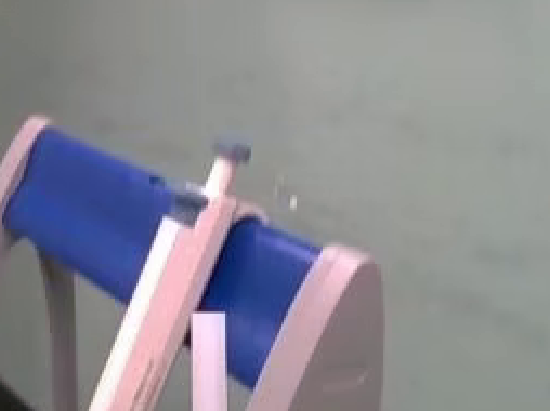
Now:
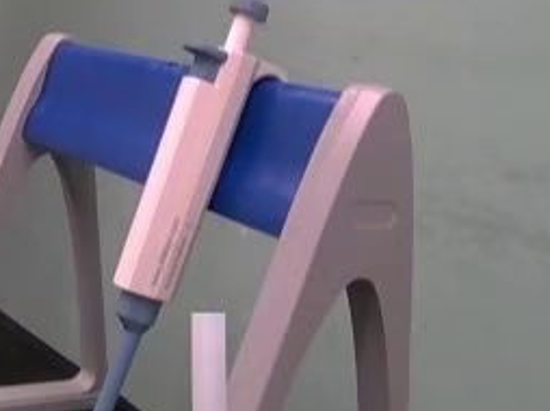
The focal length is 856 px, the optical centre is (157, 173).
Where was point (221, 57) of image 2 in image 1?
[202, 202]
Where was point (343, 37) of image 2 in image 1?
[325, 97]
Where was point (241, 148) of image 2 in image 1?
[219, 288]
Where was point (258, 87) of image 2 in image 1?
[237, 229]
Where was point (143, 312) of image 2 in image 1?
out of view
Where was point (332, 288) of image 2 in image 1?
out of view
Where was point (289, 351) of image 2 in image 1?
out of view
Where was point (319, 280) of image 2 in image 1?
out of view
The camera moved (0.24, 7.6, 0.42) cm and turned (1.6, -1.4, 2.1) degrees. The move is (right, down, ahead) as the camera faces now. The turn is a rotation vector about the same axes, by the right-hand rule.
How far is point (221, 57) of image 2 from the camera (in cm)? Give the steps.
Same point in image 1: (202, 202)
Lens distortion: small
Corrected for the turn = (202, 202) rotated by (-1.6, 1.4, -2.1) degrees = (225, 224)
Shift in y = 224 − 57 = 167 px
Pixels from centre = 224 − 173 = 51 px
Depth = (focal length × move down − pixels from centre × move ahead) / shift = (856 × 7.6 − 51 × 0.42) / 167 = (6505.6 − 21.42) / 167 = 6484.18 / 167 = 38.8 cm
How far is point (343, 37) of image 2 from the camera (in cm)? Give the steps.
Same point in image 1: (325, 97)
Lens distortion: small
Corrected for the turn = (325, 97) rotated by (-1.6, 1.4, -2.1) degrees = (344, 114)
Shift in y = 114 − 37 = 77 px
Pixels from centre = 114 − 173 = -59 px
Depth = (focal length × move down − pixels from centre × move ahead) / shift = (856 × 7.6 − (-59) × 0.42) / 77 = (6505.6 − (-24.78)) / 77 = 6530.38 / 77 = 84.8 cm
